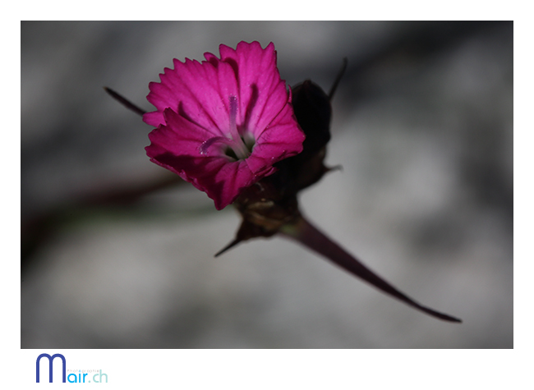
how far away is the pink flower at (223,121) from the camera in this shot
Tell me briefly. From the viewpoint of this photo, the pink flower at (223,121) is 7.4 cm away.
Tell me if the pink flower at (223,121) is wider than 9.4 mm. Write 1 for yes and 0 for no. 1
